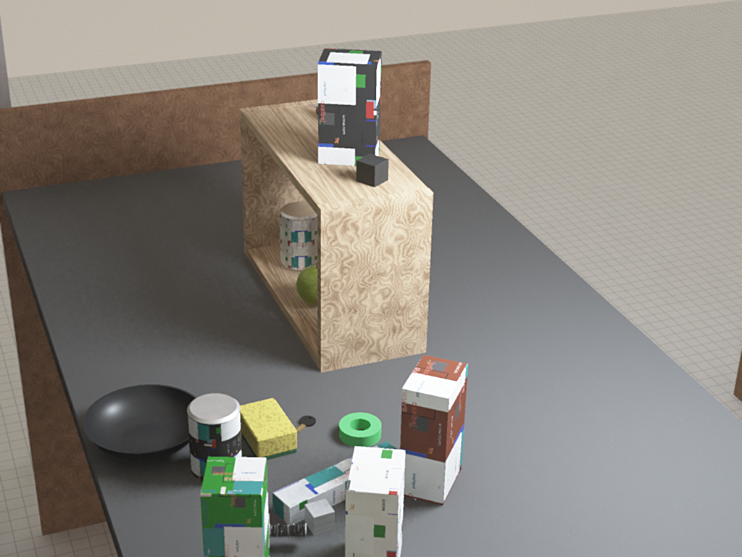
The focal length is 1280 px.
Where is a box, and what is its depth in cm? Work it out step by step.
Pixel: (433, 428)
Endpoints: (427, 501), (436, 358)
Apparent span = √((436 - 427)² + (501 - 358)²) = 143 px
Actual span ≈ 20.1 cm
Depth = focal length × actual span / apparent span = 1280 × 20.1 / 143 = 179.9 cm
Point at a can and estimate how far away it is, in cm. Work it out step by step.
Pixel: (213, 430)
Endpoints: (188, 438), (240, 435)
Apparent span = √((240 - 188)² + (438 - 435)²) = 52 px
Actual span ≈ 7.3 cm
Depth = focal length × actual span / apparent span = 1280 × 7.3 / 52 = 179.7 cm
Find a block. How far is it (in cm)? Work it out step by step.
Pixel: (372, 170)
Endpoints: (356, 170), (387, 171)
Apparent span = √((387 - 356)² + (171 - 170)²) = 31 px
Actual span ≈ 5.0 cm
Depth = focal length × actual span / apparent span = 1280 × 5.0 / 31 = 206.5 cm
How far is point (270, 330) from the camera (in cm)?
219.6
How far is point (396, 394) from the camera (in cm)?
203.0
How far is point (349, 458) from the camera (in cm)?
182.6
